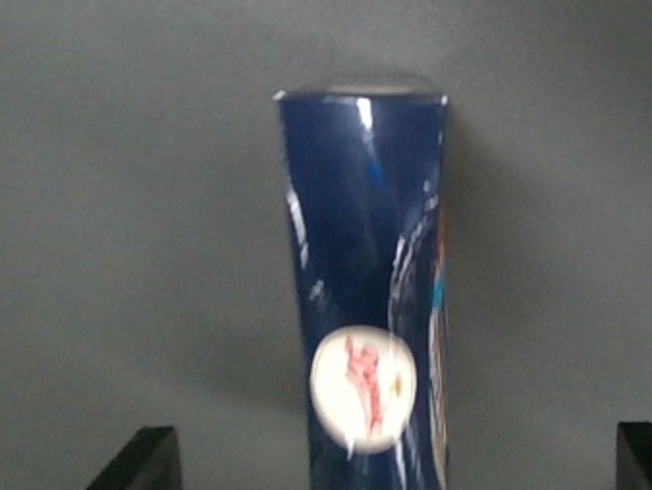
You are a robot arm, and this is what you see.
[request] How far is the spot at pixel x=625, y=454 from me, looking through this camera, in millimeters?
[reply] 131 millimeters
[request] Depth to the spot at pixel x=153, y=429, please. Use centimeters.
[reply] 15.5 centimeters
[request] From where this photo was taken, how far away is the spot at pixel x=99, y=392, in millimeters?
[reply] 286 millimeters
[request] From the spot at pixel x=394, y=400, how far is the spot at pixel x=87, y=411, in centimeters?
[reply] 17.4 centimeters
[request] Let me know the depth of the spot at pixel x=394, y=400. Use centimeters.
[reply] 14.7 centimeters
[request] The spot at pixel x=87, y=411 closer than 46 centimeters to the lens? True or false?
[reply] True
